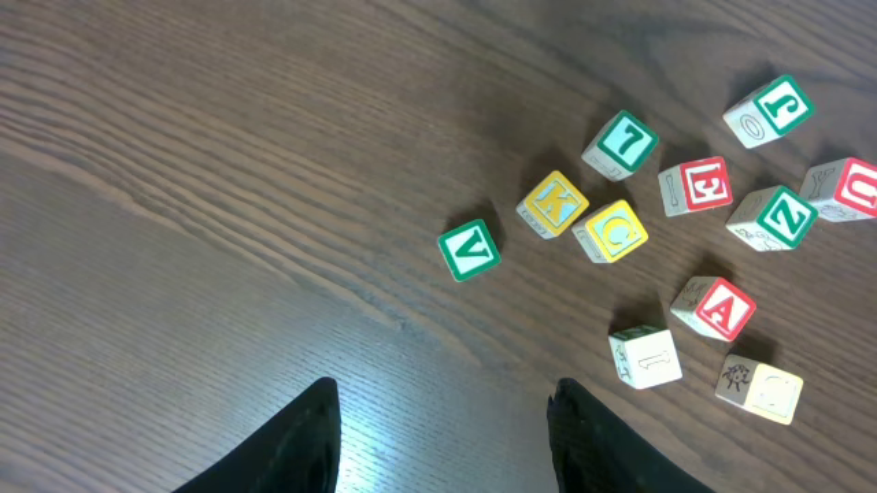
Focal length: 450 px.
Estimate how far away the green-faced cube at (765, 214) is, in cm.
26.7
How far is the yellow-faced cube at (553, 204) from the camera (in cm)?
26.8
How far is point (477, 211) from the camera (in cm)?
30.1
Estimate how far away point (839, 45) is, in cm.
30.9
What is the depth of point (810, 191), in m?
0.294
